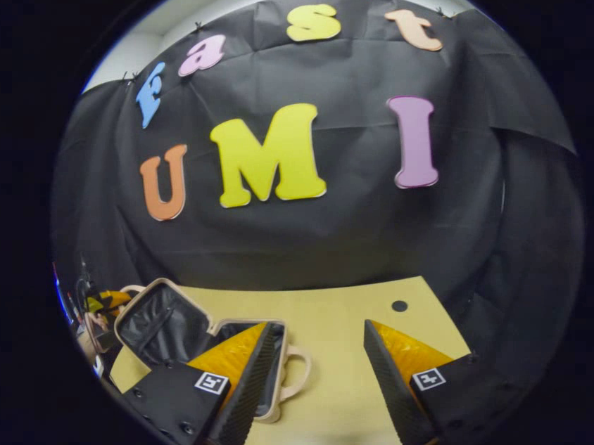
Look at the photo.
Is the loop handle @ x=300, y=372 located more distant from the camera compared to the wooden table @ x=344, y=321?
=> no
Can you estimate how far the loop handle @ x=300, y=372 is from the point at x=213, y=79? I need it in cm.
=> It comes to 104.8cm.
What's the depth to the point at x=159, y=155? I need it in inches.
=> 28.0in, roughly.
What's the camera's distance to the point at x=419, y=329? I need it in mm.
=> The depth is 465mm.
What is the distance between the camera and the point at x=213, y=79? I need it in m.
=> 0.591m from the camera.
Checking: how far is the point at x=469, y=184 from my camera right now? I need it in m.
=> 0.576m or so.
